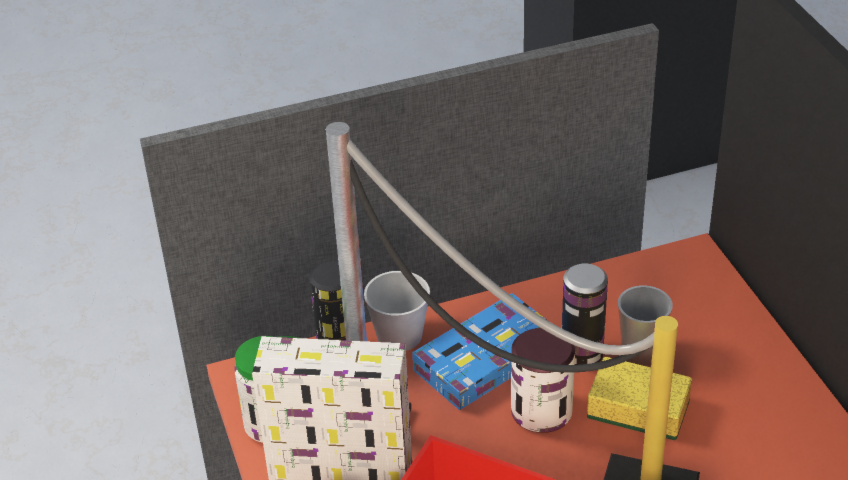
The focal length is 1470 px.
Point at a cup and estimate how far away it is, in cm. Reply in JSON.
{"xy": [396, 301], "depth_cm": 188.4}
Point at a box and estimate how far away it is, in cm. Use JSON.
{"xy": [333, 409], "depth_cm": 158.0}
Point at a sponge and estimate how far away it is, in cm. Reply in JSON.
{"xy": [628, 398], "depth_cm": 173.1}
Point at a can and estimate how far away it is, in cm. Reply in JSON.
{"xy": [541, 388], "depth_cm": 169.3}
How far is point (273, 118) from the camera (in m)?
1.909
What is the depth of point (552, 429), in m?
1.741
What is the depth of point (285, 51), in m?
3.773
